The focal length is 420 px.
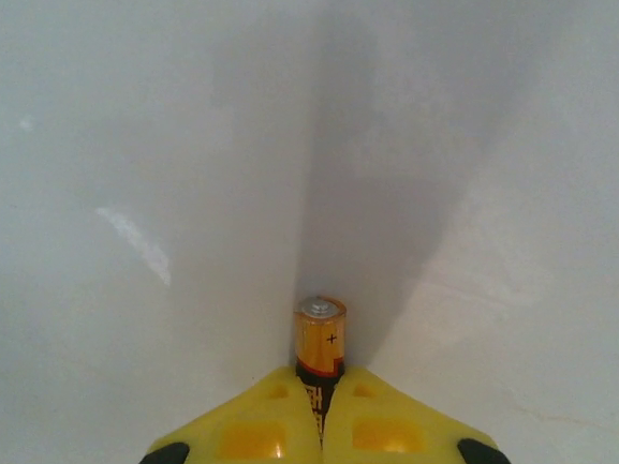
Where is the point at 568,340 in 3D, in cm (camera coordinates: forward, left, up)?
(9.7, -6.0, -2.5)

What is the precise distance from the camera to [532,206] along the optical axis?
85mm

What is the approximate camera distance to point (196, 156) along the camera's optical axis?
0.257 ft

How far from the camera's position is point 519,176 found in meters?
0.083

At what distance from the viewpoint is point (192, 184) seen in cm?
8.0

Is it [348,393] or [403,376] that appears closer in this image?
[348,393]

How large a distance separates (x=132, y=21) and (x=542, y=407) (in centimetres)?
12.3

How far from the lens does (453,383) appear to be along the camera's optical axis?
3.92 inches

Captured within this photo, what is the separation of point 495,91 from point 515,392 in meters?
0.071

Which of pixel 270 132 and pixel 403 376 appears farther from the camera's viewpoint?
pixel 403 376

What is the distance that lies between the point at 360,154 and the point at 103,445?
0.298ft

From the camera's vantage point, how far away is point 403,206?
0.084 m

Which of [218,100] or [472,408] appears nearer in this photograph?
[218,100]

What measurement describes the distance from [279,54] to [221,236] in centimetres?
3.6

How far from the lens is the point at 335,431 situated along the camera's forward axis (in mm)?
64

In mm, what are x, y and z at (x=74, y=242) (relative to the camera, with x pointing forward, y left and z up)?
(83, 46, -2)

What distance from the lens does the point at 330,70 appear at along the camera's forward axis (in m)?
0.074

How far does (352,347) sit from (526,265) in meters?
0.042

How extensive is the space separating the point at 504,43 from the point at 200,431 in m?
0.083

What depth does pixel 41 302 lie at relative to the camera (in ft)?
0.285

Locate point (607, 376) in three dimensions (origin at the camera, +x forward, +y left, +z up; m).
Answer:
(0.102, -0.073, -0.035)
